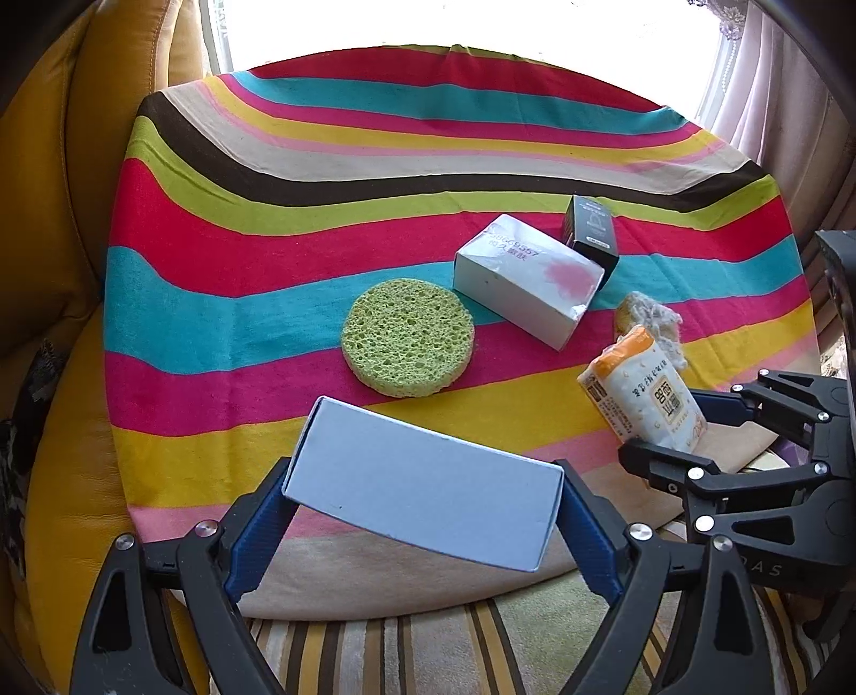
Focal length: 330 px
Input: Tapping the black box near column 587, row 230 on its right edge sends it which way, away from the centre or toward the centre of the image?
a: away from the centre
b: toward the centre
Output: b
Input: If the two vertical halves of the frame changed places, would the part of the black box near column 587, row 230 be found to the left of the centre line?
a: no
b: yes
Output: b
